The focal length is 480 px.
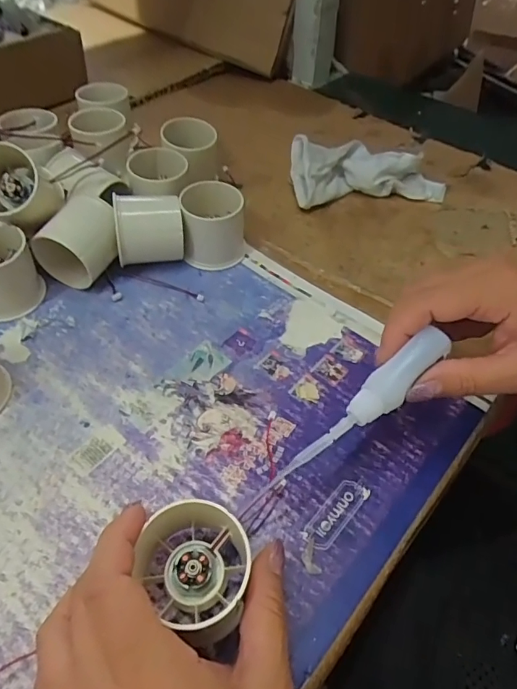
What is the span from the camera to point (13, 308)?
0.354m

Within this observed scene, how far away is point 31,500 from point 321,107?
558mm

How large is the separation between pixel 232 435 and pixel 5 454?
0.444 ft

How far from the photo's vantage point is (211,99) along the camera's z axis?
60.8 centimetres

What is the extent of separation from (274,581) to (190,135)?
37.6 cm

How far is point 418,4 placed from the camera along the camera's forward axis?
89.1cm

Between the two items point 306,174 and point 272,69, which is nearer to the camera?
point 306,174

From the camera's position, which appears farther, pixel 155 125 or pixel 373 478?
pixel 155 125

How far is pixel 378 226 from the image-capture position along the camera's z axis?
0.454 m

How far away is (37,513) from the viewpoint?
0.870ft

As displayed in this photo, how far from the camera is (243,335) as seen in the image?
0.355 metres

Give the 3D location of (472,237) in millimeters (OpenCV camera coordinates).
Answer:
(200, -100, 448)

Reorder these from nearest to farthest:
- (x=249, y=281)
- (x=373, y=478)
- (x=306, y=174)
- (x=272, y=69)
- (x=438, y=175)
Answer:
(x=373, y=478) < (x=249, y=281) < (x=306, y=174) < (x=438, y=175) < (x=272, y=69)

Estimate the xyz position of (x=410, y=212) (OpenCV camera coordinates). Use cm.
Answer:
(14.9, -13.0, 47.1)

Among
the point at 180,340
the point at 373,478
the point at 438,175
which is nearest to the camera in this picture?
the point at 373,478

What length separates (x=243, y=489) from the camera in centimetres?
27.7

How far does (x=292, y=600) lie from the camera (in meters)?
0.242

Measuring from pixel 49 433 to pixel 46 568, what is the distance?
0.080 meters

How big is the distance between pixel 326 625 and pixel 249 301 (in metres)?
0.227

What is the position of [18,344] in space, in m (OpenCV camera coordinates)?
(-0.168, 0.000, 0.336)

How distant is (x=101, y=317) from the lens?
359 mm

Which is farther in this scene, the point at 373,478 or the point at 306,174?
the point at 306,174

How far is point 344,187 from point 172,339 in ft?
0.822
